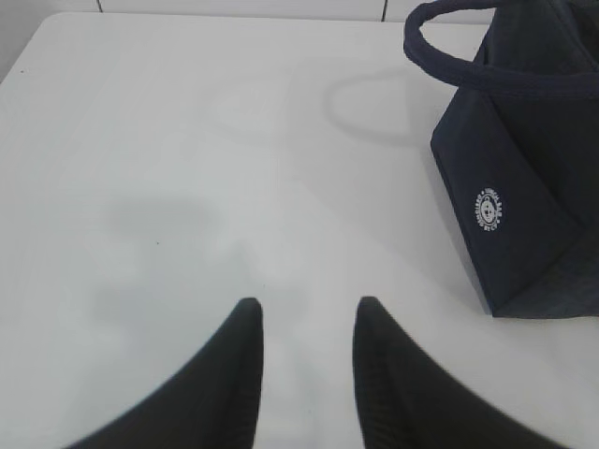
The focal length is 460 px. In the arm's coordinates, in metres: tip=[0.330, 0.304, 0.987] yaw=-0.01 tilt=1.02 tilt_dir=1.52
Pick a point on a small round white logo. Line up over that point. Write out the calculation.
Small round white logo: pixel (488, 210)
Where the gripper would land: (284, 447)
Error right in the picture ≈ 0.117 m
Error up in the picture ≈ 0.122 m
Picture right, in the arm's axes = (cos(yaw), sin(yaw)) = (cos(-0.01), sin(-0.01)) = (1.000, -0.010)
Picture up, in the arm's axes = (-sin(yaw), cos(yaw)) = (0.010, 1.000)
Move = error right × picture right + error up × picture up = 0.117 × (1.000, -0.010) + 0.122 × (0.010, 1.000) = (0.118, 0.121) m
Goal = tip + move = (0.330, 0.304) + (0.118, 0.121) = (0.448, 0.425) m
Distance to move = √(0.118² + 0.121²) = 0.169 m
Lined up to begin with (within 0.02 m)? 0.169 ≥ 0.02, so no
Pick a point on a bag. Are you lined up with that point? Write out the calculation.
Bag: pixel (515, 144)
Where the gripper would land: (284, 447)
Error right in the picture ≈ 0.117 m
Error up in the picture ≈ 0.132 m
Picture right, in the arm's axes = (cos(yaw), sin(yaw)) = (cos(-0.01), sin(-0.01)) = (1.000, -0.010)
Picture up, in the arm's axes = (-sin(yaw), cos(yaw)) = (0.010, 1.000)
Move = error right × picture right + error up × picture up = 0.117 × (1.000, -0.010) + 0.132 × (0.010, 1.000) = (0.118, 0.131) m
Goal = tip + move = (0.330, 0.304) + (0.118, 0.131) = (0.448, 0.435) m
Distance to move = √(0.118² + 0.131²) = 0.176 m
Lined up (within 0.02 m)? 0.176 ≥ 0.02, so no
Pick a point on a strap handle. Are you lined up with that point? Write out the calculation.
Strap handle: pixel (459, 72)
Where the gripper would land: (284, 447)
Error right in the picture ≈ 0.077 m
Error up in the picture ≈ 0.145 m
Picture right, in the arm's axes = (cos(yaw), sin(yaw)) = (cos(-0.01), sin(-0.01)) = (1.000, -0.010)
Picture up, in the arm's axes = (-sin(yaw), cos(yaw)) = (0.010, 1.000)
Move = error right × picture right + error up × picture up = 0.077 × (1.000, -0.010) + 0.145 × (0.010, 1.000) = (0.078, 0.144) m
Goal = tip + move = (0.330, 0.304) + (0.078, 0.144) = (0.408, 0.448) m
Distance to move = √(0.078² + 0.144²) = 0.164 m
Lined up (within 0.02 m)? 0.164 ≥ 0.02, so no
